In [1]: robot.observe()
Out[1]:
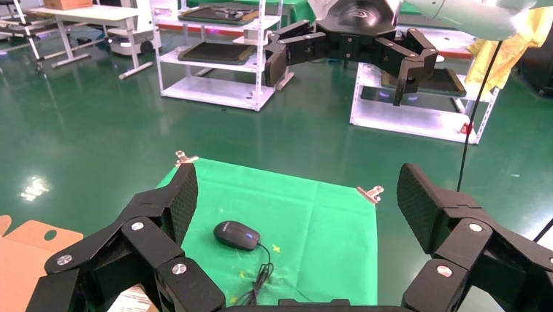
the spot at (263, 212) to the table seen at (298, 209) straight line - 3 inches
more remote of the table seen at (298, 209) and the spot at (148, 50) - the spot at (148, 50)
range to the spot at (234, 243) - 26 inches
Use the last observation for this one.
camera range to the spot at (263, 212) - 30 inches
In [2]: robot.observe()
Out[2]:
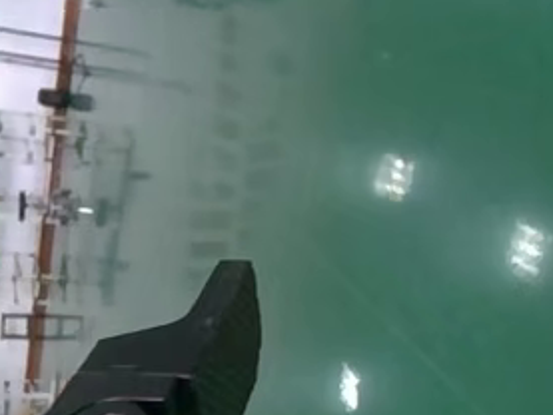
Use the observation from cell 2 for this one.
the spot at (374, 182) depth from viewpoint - 32 inches
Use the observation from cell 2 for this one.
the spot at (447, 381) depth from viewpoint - 27 inches
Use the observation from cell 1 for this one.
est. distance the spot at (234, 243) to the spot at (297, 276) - 6 inches
